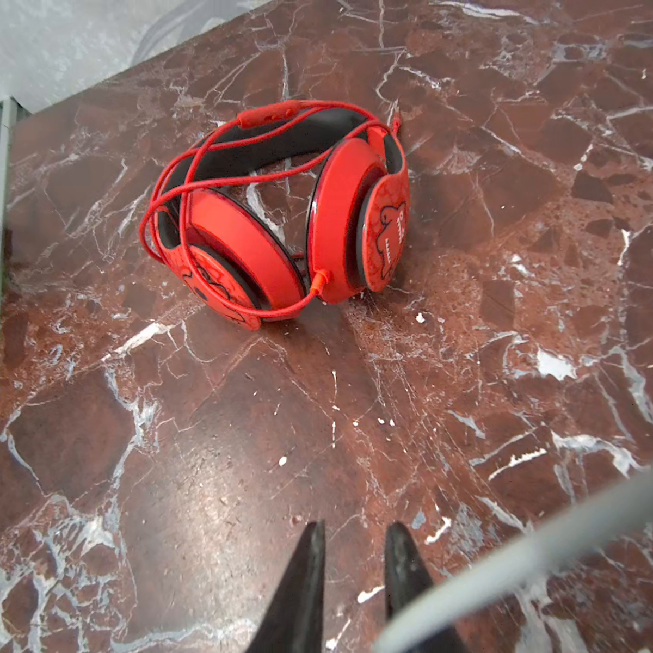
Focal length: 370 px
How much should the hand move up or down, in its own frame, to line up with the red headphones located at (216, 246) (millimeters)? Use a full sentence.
In the gripper frame, the vertical correction needed to align with the red headphones located at (216, 246) is 37 millimeters up.
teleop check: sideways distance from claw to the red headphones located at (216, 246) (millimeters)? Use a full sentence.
For the fingers to line up with the red headphones located at (216, 246), the hand should shift 67 millimeters to the left.
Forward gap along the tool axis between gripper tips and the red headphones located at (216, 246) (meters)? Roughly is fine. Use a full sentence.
For the fingertips to be even with the red headphones located at (216, 246), the arm must advance 0.13 meters.
